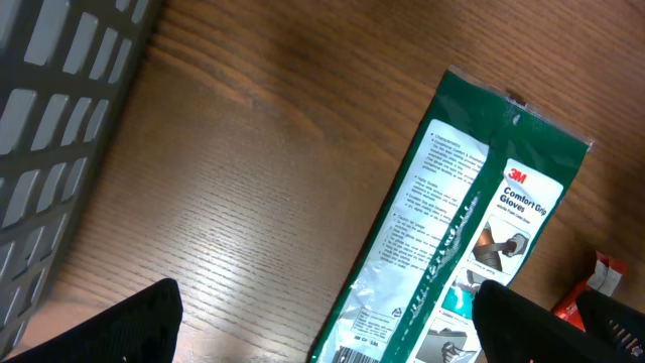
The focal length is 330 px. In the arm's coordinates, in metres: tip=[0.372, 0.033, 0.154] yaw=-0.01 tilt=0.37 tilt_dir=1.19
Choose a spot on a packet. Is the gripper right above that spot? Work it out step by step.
Packet: at (491, 162)
Spot straight below the gripper: (294, 202)
Error right in the picture ≈ 0.152 m
Error up in the picture ≈ 0.033 m
Picture right, in the arm's axes = (cos(yaw), sin(yaw)) = (cos(-0.01), sin(-0.01)) = (1.000, -0.010)
Picture up, in the arm's axes = (-sin(yaw), cos(yaw)) = (0.010, 1.000)
Move = error right · picture right + error up · picture up = 0.152 · (1.000, -0.010) + 0.033 · (0.010, 1.000) = (0.152, 0.031) m
New position = tip + move = (0.372, 0.033) + (0.152, 0.031) = (0.524, 0.064) m
Length of the move = √(0.152² + 0.031²) = 0.155 m
Lined up (within 0.02 m)? 0.155 ≥ 0.02, so no
